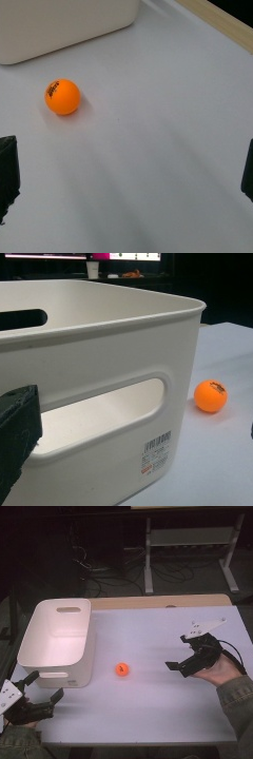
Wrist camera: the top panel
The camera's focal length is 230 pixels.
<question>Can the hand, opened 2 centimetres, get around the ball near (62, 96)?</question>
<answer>no</answer>
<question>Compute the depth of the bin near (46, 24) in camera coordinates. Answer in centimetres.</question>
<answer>I'd say 29.5 centimetres.</answer>
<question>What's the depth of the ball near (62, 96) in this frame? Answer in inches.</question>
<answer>The camera is 9.8 inches from the ball near (62, 96).</answer>
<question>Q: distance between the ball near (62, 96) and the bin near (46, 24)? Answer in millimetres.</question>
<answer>About 114 millimetres.</answer>
